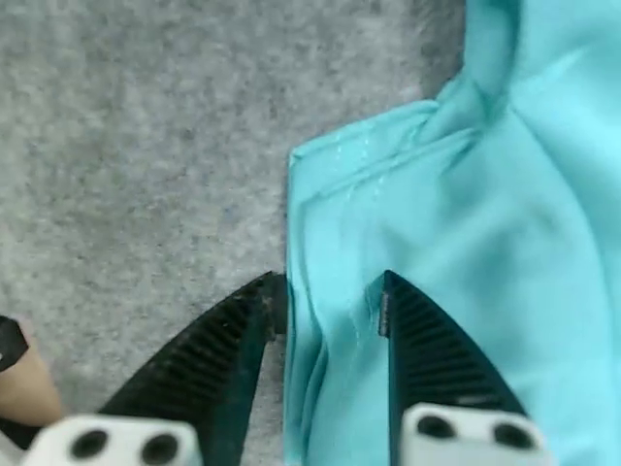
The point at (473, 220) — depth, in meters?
roughly 0.108 m

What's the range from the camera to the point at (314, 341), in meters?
roughly 0.127 m

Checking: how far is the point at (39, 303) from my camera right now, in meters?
roughly 0.129 m

